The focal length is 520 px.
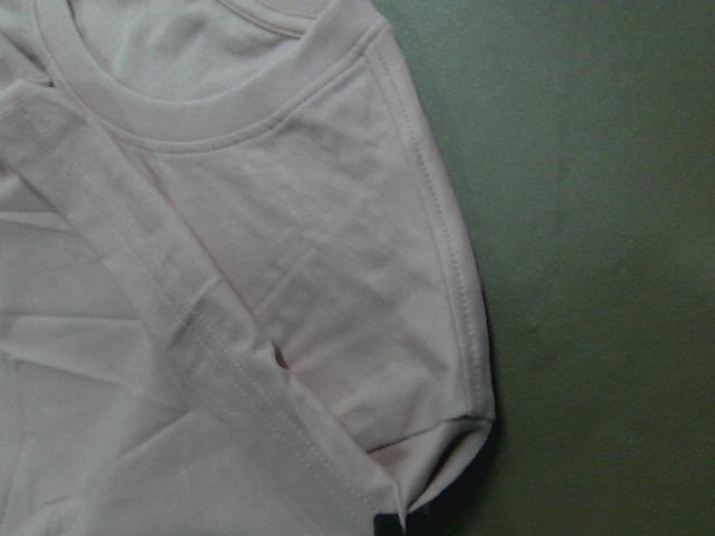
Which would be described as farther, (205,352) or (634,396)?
(205,352)

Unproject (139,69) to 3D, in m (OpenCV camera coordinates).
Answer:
(-0.090, -0.081, 0.212)

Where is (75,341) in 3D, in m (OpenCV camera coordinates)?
(-0.113, 0.030, 0.207)

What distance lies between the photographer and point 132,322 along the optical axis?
7.89 inches

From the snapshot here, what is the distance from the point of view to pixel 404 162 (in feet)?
0.58

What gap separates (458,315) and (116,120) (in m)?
0.16

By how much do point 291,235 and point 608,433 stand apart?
12.0 cm

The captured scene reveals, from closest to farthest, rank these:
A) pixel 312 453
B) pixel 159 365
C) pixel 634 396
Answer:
1. pixel 634 396
2. pixel 312 453
3. pixel 159 365

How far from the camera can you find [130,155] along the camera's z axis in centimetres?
20.8

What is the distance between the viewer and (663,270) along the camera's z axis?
0.496 ft

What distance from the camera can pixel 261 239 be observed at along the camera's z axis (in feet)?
0.62

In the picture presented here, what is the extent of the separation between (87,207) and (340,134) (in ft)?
0.36

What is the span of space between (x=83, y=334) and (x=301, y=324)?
93 mm

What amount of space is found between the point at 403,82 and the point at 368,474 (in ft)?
0.43

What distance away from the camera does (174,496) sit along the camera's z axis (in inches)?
7.34

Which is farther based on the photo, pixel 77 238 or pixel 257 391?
pixel 77 238

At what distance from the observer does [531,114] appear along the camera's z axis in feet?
0.55

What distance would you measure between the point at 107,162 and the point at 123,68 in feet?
0.13

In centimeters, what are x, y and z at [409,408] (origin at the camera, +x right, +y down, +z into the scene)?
(1.6, 4.6, 16.7)

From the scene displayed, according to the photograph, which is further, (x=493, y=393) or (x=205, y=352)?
(x=205, y=352)

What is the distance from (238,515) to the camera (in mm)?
179

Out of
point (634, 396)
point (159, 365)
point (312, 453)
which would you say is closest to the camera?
point (634, 396)

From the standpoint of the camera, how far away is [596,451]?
0.15 m
